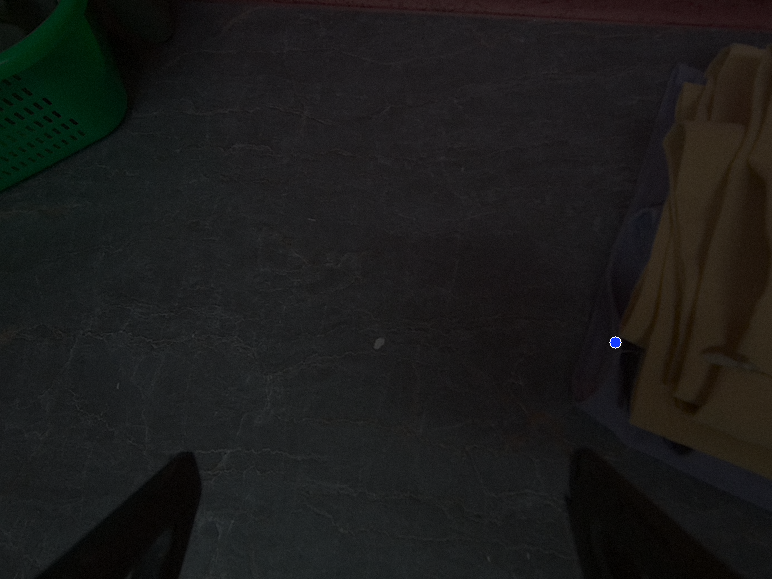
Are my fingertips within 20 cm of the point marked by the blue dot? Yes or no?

yes

